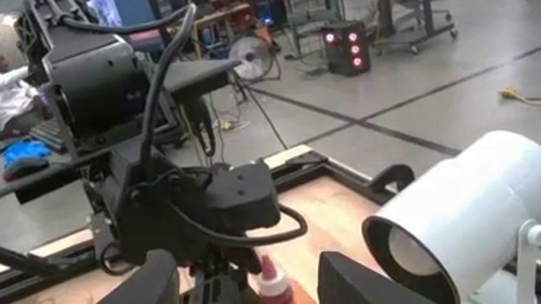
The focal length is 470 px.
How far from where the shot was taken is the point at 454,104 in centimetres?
361.8

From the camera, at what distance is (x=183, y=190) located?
298 mm

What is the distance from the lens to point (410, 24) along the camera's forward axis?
5.41 metres

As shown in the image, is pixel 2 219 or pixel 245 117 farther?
pixel 245 117

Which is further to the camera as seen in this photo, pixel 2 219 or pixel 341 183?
pixel 2 219

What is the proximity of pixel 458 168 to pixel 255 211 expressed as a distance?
19.4 centimetres

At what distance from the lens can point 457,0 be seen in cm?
574.6

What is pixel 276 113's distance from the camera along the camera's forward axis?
14.609ft

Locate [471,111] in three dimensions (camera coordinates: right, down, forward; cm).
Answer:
(134.1, -26.2, 343.9)

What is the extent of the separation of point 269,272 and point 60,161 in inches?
35.88

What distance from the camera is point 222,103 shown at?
5059 millimetres

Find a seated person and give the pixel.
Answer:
(6, 89)

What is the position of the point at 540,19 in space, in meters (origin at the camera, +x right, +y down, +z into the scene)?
(2.580, -1.263, 5.077)

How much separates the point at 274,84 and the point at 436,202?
5.00m

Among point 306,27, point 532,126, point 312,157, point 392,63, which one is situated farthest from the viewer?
point 306,27

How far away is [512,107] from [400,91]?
3.305 ft

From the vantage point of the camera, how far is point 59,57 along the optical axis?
340mm

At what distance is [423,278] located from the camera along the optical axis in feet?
1.47
